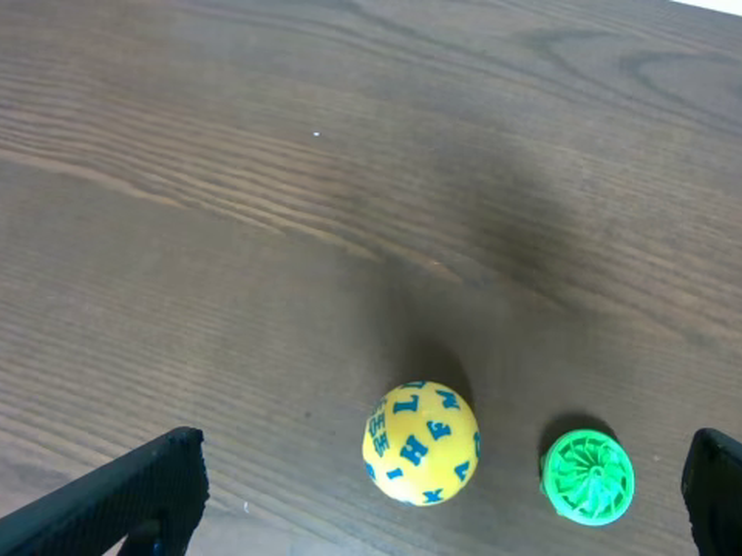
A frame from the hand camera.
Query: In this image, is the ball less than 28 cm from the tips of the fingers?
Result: Yes
